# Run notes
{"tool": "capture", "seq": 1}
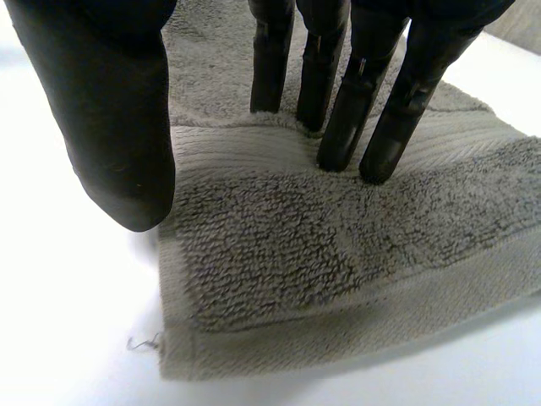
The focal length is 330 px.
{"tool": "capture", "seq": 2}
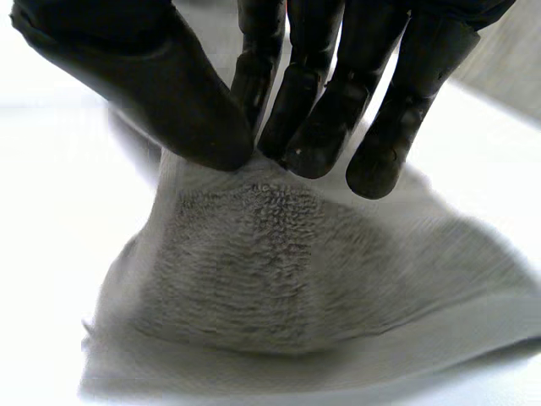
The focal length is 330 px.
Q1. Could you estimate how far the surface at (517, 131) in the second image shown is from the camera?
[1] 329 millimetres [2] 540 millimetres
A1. [2] 540 millimetres

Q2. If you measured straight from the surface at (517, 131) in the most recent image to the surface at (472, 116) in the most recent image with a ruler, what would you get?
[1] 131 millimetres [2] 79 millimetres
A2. [2] 79 millimetres

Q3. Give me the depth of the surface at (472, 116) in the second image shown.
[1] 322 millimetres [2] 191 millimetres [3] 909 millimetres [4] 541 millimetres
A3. [4] 541 millimetres

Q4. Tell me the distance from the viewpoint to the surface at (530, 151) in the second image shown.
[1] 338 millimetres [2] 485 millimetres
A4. [2] 485 millimetres

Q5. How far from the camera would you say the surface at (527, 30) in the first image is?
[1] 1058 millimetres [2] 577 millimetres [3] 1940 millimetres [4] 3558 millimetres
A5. [2] 577 millimetres

